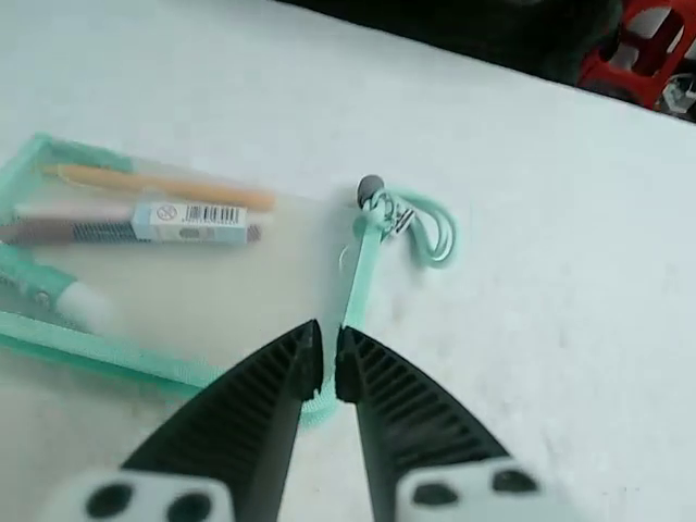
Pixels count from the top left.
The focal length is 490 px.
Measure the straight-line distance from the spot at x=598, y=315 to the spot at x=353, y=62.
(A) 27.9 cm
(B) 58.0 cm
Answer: A
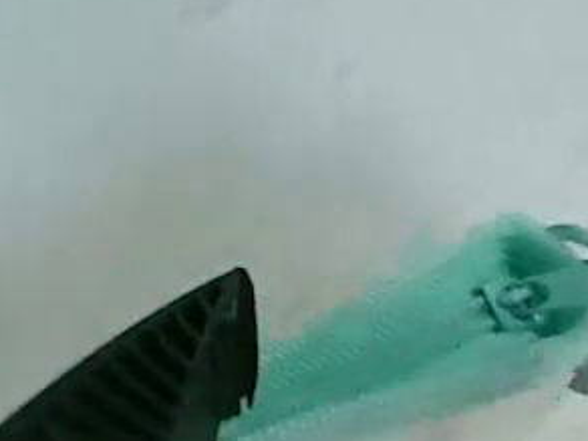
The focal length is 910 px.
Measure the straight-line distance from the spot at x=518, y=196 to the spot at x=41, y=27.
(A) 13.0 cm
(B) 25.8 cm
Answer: B
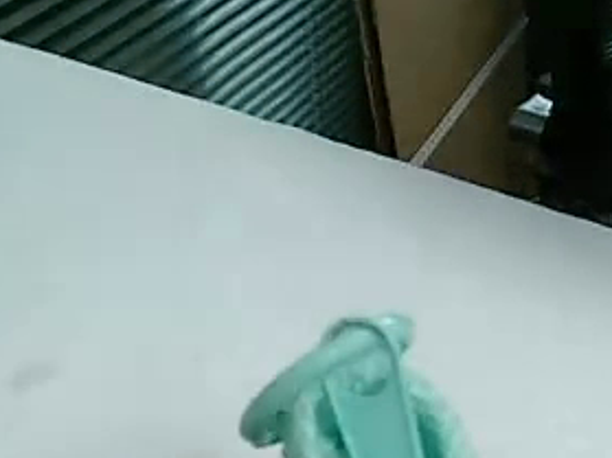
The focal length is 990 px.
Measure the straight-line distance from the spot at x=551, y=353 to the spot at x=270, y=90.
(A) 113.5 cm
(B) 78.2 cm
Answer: B
